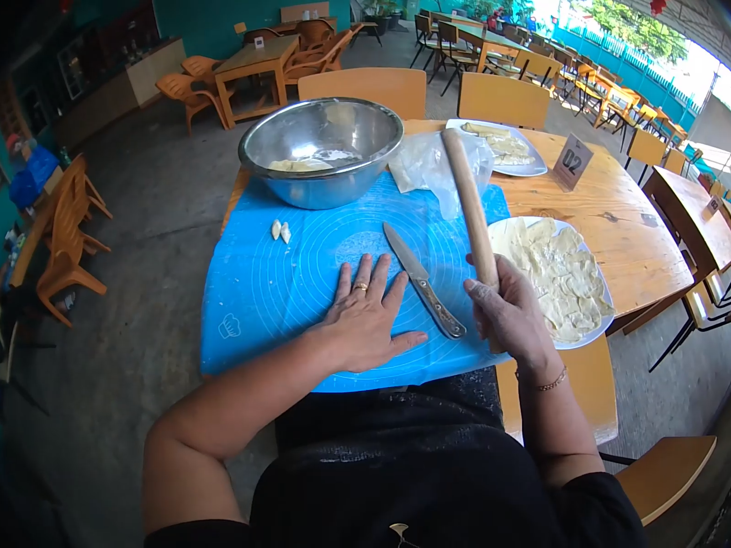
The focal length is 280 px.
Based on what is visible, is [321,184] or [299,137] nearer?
[321,184]

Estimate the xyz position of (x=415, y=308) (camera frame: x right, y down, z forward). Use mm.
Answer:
(66, 46, 364)

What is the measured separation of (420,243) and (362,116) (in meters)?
0.237

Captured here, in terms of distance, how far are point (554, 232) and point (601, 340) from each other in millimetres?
504

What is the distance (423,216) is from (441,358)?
0.236m

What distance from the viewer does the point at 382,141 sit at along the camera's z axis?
44.8 centimetres

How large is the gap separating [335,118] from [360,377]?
0.416 meters

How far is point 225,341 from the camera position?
1.123 ft

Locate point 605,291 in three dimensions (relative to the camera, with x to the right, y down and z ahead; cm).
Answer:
(40.7, 2.7, 34.9)

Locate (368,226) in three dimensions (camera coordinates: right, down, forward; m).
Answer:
(0.004, -0.075, 0.440)

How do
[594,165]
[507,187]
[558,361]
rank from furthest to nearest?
[594,165]
[507,187]
[558,361]

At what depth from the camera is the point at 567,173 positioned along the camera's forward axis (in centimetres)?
49.7

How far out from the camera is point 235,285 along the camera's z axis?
0.386 metres

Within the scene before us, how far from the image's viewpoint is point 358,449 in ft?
0.827

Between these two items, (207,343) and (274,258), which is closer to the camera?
(207,343)

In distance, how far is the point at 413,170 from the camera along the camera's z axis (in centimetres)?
44.2

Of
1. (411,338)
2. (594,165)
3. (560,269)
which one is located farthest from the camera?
(594,165)

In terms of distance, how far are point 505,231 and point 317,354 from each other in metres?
0.345

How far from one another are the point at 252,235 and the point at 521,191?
516mm

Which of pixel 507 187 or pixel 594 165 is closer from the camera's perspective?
pixel 507 187

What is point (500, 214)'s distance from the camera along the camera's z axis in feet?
1.502

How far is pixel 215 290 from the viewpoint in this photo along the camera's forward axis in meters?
0.380

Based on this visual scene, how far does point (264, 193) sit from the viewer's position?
1.582 ft
